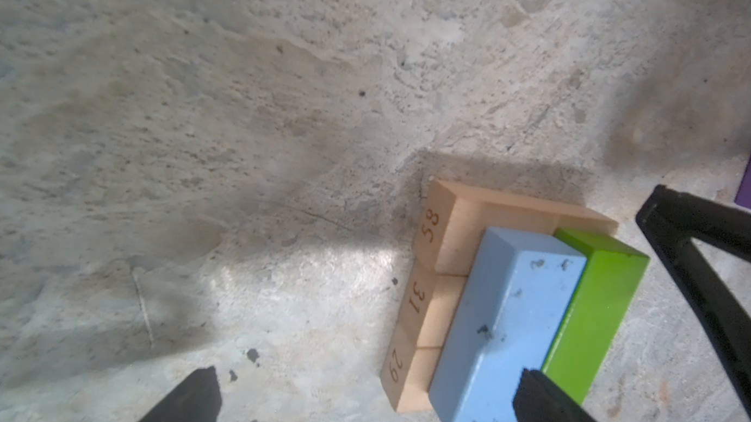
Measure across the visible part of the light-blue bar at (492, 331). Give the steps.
Real size: about 3.1 cm
Edges: (454, 317), (546, 351)
Size in pixels = sqrt((546 - 454)^2 + (351 - 317)^2) = 98 px
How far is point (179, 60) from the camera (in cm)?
8.3
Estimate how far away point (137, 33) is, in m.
0.08
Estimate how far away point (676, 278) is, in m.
0.12
